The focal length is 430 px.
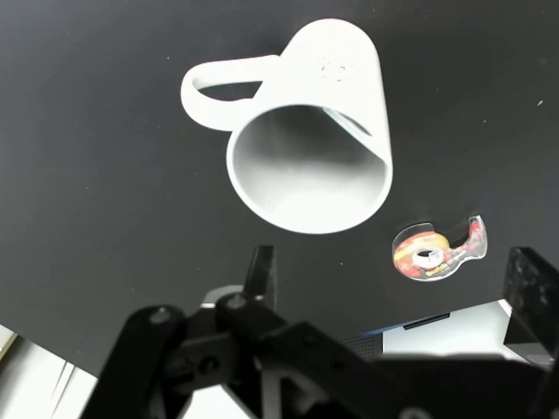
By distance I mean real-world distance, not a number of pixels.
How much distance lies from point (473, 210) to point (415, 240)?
5.9cm

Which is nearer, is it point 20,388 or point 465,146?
point 465,146

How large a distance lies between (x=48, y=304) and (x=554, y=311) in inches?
25.79

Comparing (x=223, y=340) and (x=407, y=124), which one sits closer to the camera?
(x=223, y=340)

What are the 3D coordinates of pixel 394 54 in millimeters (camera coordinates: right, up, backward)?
(82, 110, -297)

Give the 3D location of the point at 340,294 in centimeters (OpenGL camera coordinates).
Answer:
(7.2, -10.0, -49.8)

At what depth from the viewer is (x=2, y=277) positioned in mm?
596

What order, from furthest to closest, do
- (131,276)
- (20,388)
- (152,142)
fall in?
(20,388) → (131,276) → (152,142)

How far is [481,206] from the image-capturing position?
1.220 ft

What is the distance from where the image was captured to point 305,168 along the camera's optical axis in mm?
279

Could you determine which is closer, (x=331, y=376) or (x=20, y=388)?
(x=331, y=376)

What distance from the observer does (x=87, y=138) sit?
40.2 cm

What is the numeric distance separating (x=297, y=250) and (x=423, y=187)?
0.15 metres

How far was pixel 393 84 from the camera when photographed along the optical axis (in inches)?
12.28

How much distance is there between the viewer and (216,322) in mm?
114

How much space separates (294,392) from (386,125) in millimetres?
153

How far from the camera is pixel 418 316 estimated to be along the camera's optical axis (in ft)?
1.64

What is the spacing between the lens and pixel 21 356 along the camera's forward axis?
1947 millimetres

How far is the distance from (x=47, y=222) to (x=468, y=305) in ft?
1.58

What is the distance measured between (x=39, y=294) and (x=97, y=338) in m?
0.11

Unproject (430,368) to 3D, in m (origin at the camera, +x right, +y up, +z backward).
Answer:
(0.033, -0.035, -0.090)

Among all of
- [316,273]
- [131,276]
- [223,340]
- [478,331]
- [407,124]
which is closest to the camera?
[223,340]

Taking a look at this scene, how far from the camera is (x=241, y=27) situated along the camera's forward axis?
306 mm
